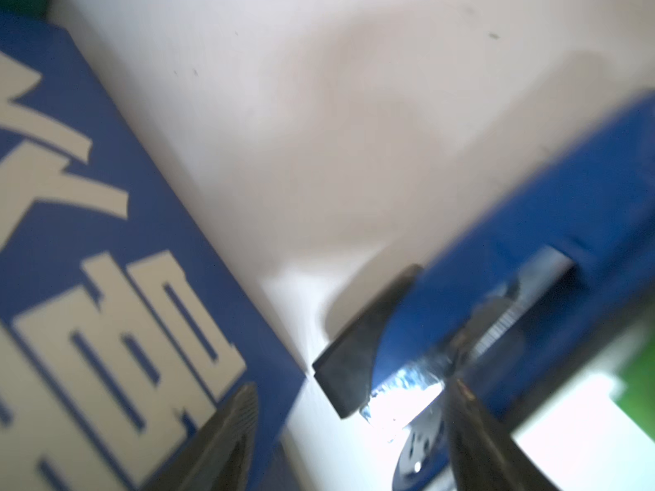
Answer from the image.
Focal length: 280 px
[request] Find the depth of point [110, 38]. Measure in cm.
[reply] 13.7 cm
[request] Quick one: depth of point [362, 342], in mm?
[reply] 127 mm
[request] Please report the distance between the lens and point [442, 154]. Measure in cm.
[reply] 10.7 cm
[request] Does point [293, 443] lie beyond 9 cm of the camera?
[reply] yes
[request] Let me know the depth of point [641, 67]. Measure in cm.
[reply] 8.5 cm
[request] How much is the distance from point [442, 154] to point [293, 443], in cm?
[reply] 16.2 cm
